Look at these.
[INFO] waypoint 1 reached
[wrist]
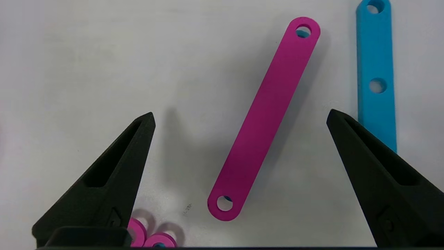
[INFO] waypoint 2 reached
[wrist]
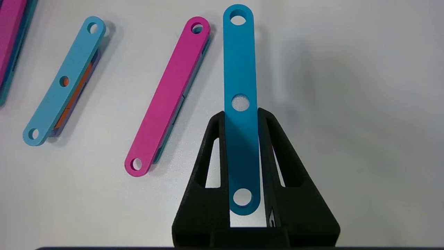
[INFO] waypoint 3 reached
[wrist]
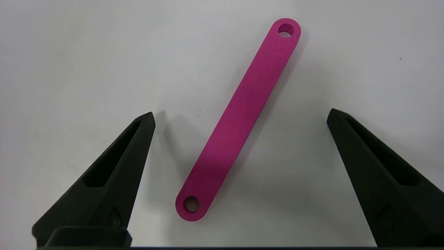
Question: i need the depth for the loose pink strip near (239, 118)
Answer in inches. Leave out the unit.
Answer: 4.9

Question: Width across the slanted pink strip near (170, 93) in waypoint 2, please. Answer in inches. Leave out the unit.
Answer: 0.8

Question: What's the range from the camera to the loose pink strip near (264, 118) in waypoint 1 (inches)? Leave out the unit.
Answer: 5.1

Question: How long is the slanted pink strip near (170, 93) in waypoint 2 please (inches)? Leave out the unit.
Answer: 5.1

